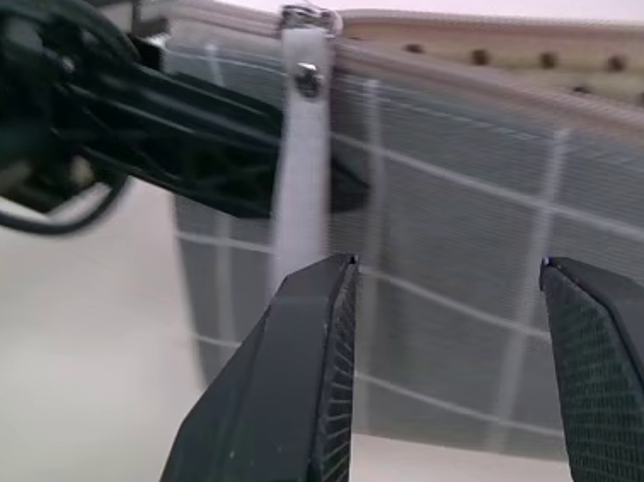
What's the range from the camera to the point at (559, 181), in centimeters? 14.0 centimeters
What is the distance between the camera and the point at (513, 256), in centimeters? 15.6 centimeters
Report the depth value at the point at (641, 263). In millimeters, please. 139 millimeters
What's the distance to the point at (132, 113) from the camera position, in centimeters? 15.2 centimeters
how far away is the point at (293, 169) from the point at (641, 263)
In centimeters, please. 7.6 centimeters
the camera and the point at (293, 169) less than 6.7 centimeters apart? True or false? False
